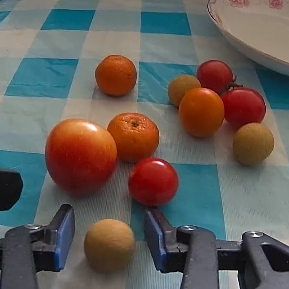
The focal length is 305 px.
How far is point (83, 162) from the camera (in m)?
0.153
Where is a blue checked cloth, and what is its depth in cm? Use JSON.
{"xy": [32, 71], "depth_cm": 25.6}
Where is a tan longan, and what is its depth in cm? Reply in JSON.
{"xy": [109, 244], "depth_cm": 12.5}
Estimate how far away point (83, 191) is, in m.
0.163
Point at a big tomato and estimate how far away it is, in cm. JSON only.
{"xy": [81, 155], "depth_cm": 15.2}
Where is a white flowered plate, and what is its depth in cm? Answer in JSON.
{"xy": [285, 33], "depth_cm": 27.7}
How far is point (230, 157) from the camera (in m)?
0.188
